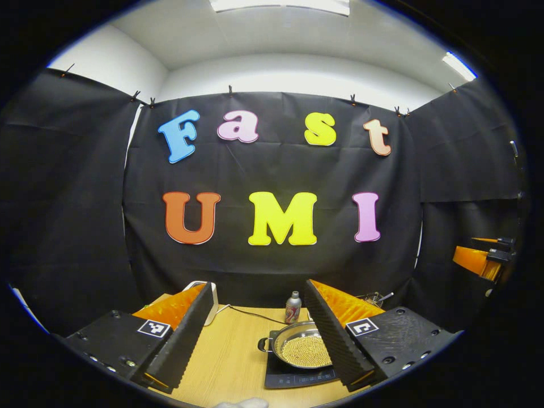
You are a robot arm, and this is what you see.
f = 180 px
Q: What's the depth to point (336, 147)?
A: 31.9 in
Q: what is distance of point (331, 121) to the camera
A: 32.0 in
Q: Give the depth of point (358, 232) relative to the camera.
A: 31.5 in
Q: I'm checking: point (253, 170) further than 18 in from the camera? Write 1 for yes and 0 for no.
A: 1
